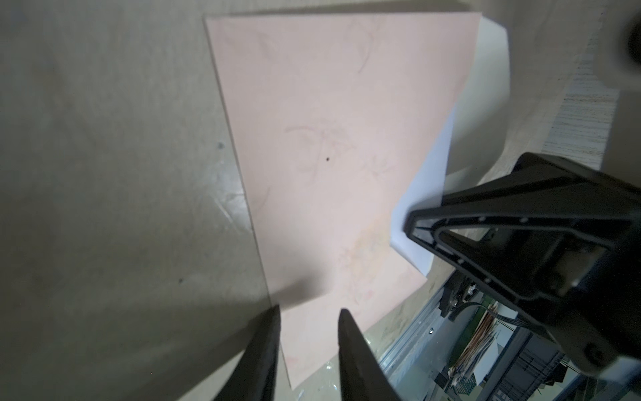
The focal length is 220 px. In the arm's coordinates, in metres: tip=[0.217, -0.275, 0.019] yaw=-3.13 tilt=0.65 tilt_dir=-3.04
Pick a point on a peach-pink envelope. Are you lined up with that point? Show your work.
Peach-pink envelope: pixel (330, 139)
Spot straight below the gripper: (292, 307)
Gap right in the picture ≈ 0.013 m
Gap up in the picture ≈ 0.070 m
Picture right, in the arm's axes = (cos(yaw), sin(yaw)) = (cos(-3.13), sin(-3.13)) = (-1.000, -0.012)
Picture up, in the arm's axes = (-sin(yaw), cos(yaw)) = (0.012, -1.000)
Move = gap right * picture right + gap up * picture up = 0.013 * (-1.000, -0.012) + 0.070 * (0.012, -1.000) = (-0.012, -0.070) m
Goal = tip + move = (0.217, -0.275) + (-0.012, -0.070) = (0.205, -0.345) m
Length of the move = sqrt((-0.012)^2 + (-0.070)^2) = 0.071 m
Lined up (within 0.02 m)? 0.071 >= 0.02, so no
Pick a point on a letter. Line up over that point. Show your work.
Letter: pixel (428, 198)
Spot straight below the gripper: (292, 307)
Gap right in the picture ≈ 0.089 m
Gap up in the picture ≈ 0.030 m
Picture right, in the arm's axes = (cos(yaw), sin(yaw)) = (cos(-3.13), sin(-3.13)) = (-1.000, -0.012)
Picture up, in the arm's axes = (-sin(yaw), cos(yaw)) = (0.012, -1.000)
Move = gap right * picture right + gap up * picture up = 0.089 * (-1.000, -0.012) + 0.030 * (0.012, -1.000) = (-0.089, -0.031) m
Goal = tip + move = (0.217, -0.275) + (-0.089, -0.031) = (0.128, -0.306) m
Length of the move = sqrt((-0.089)^2 + (-0.031)^2) = 0.094 m
Already lined up (within 0.02 m)? 0.094 >= 0.02, so no
